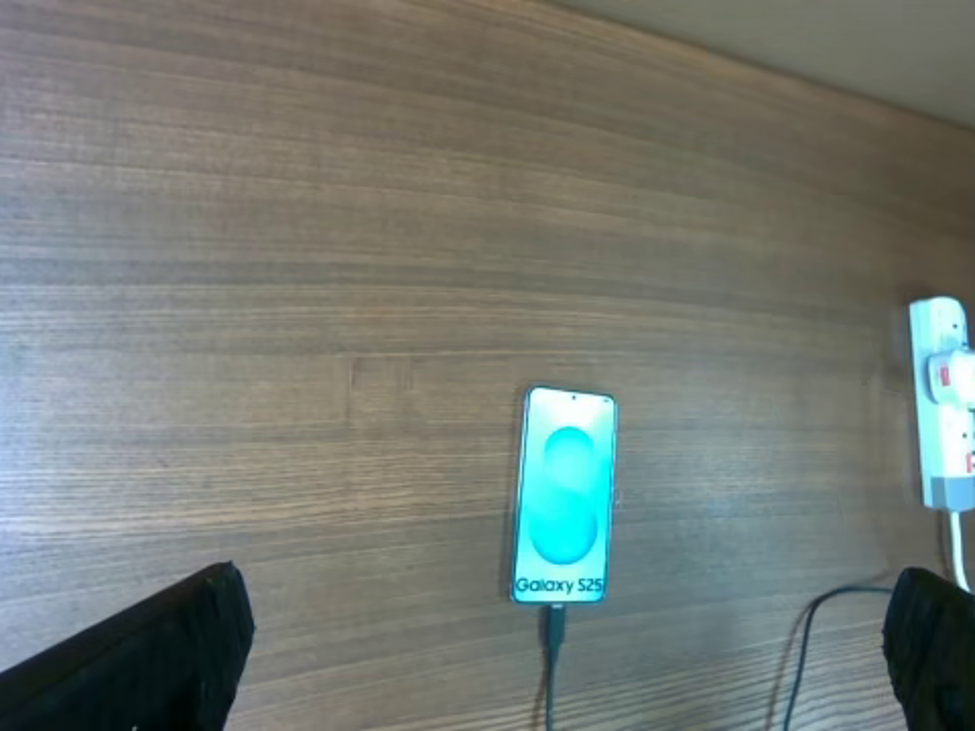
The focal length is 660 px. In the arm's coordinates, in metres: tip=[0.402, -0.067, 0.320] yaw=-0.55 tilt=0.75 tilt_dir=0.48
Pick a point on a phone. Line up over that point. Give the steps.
Phone: pixel (569, 417)
Going straight down, the gripper lands at: (333, 504)
Error right in the image ≈ 0.153 m
Error up in the image ≈ 0.060 m
Image right, in the arm's axes = (cos(yaw), sin(yaw)) = (cos(-0.55), sin(-0.55)) = (0.853, -0.523)
Image up, in the arm's axes = (-sin(yaw), cos(yaw)) = (0.523, 0.853)
Move = error right × image right + error up × image up = 0.153 × (0.853, -0.523) + 0.060 × (0.523, 0.853) = (0.162, -0.029) m
Target = tip + move = (0.402, -0.067) + (0.162, -0.029) = (0.564, -0.096) m
Distance to move = √(0.162² + (-0.029)²) = 0.165 m
Already lined up (within 0.02 m)? 0.165 ≥ 0.02, so no
